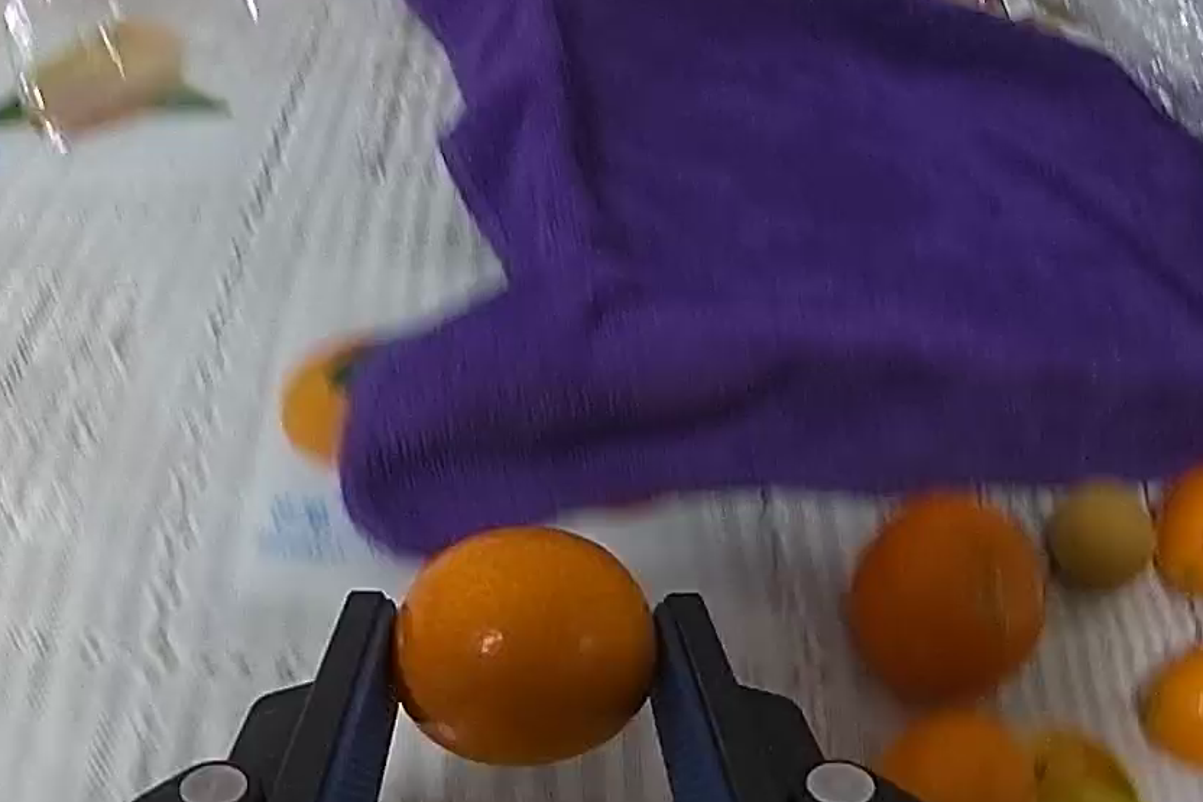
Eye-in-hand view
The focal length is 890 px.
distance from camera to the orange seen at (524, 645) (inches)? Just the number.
4.1

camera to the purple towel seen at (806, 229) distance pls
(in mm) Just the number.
246

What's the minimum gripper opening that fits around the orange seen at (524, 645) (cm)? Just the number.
3.2

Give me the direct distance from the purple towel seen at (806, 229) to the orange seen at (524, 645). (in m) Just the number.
0.182

